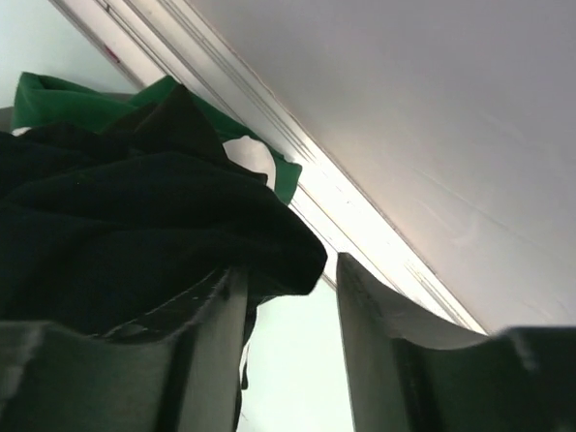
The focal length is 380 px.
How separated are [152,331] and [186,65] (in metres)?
0.338

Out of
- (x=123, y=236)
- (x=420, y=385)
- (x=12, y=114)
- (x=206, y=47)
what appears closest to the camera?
(x=420, y=385)

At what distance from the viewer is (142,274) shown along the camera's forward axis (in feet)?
0.450

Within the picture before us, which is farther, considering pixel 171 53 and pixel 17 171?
pixel 171 53

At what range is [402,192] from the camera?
36.4cm

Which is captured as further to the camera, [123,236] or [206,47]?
[206,47]

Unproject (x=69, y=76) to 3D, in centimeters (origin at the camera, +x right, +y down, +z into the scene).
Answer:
(-19.3, -12.4, 33.4)

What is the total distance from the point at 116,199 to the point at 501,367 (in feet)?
0.485

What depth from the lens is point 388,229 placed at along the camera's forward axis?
398 mm

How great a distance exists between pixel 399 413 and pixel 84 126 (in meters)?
0.290

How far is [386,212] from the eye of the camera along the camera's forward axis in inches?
15.38

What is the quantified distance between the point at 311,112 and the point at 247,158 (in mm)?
129

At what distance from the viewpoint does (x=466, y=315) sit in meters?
0.400

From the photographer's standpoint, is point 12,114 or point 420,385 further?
point 12,114

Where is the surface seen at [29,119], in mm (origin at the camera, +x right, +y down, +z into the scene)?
(-182, -68, 267)

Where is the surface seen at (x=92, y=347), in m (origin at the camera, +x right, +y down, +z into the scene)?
(-0.021, 0.014, 0.041)

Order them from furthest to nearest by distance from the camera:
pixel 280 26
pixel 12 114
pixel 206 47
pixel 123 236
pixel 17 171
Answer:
pixel 206 47, pixel 280 26, pixel 12 114, pixel 17 171, pixel 123 236

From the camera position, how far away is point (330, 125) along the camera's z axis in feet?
1.204

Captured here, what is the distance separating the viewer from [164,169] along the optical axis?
0.559 feet

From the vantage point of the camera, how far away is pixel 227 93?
374 millimetres

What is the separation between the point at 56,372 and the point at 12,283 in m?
0.115

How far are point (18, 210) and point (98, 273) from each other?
0.042m

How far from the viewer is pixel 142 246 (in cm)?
14.1
